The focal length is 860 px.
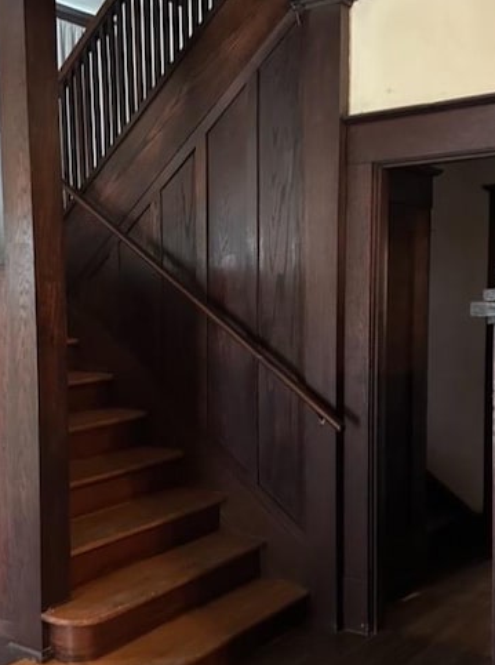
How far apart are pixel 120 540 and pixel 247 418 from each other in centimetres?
85

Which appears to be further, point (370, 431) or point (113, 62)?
point (113, 62)

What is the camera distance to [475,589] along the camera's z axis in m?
4.26

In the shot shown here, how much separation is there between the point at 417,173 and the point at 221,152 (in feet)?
2.92

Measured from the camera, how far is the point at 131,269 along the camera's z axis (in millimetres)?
4247

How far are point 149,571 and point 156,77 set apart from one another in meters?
2.34

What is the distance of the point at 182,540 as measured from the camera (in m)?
3.73

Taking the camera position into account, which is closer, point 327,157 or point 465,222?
point 327,157

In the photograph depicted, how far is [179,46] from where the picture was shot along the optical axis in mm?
4140

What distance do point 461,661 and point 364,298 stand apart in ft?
4.88

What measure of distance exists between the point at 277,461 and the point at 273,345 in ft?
1.69

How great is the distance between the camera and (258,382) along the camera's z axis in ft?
12.7

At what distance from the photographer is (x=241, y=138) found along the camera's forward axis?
388cm

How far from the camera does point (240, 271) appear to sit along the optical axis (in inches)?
154

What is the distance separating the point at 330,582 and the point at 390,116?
6.35 feet

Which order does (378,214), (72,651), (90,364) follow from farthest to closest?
(90,364), (378,214), (72,651)

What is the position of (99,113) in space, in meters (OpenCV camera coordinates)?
(-0.77, -1.13, 4.47)

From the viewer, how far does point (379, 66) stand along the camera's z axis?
3.50 m

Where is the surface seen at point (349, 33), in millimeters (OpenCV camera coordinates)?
(405, -1197, 3562)

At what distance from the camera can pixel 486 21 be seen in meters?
3.23

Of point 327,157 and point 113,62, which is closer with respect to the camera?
point 327,157

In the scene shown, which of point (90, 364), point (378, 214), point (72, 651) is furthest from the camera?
point (90, 364)

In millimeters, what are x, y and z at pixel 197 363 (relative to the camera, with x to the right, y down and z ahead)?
(-235, 147, 4054)
